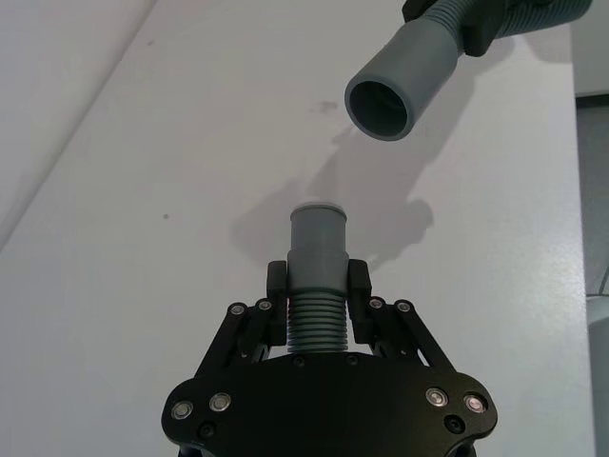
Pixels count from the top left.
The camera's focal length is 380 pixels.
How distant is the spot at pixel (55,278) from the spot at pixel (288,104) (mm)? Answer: 299 mm
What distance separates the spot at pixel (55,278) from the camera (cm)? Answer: 37 cm
